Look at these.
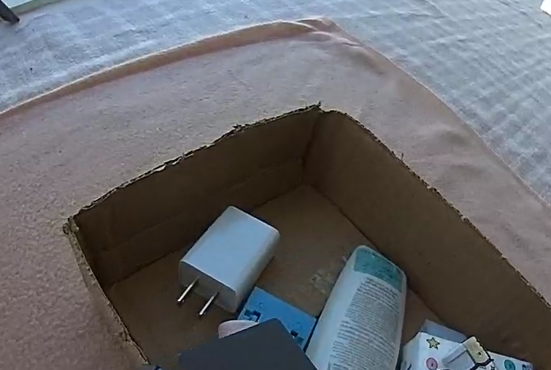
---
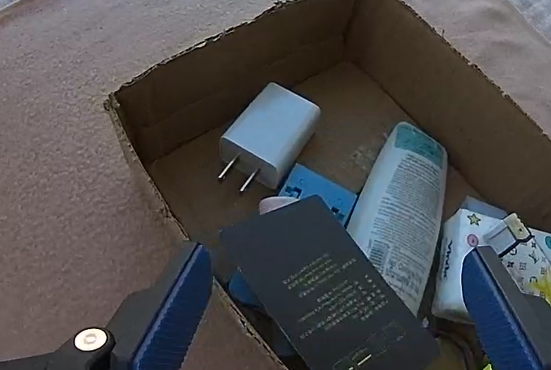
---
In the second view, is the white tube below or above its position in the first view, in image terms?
above

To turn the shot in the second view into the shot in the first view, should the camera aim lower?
no

